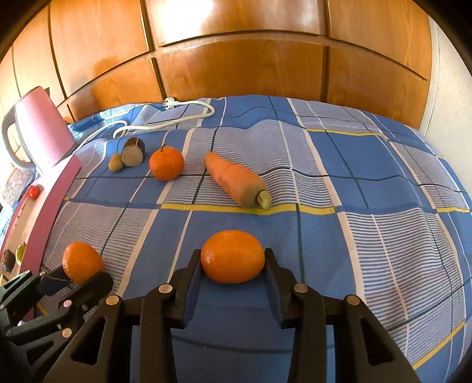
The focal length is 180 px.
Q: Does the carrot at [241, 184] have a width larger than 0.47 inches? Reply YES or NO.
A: YES
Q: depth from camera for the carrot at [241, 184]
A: around 14.2 centimetres
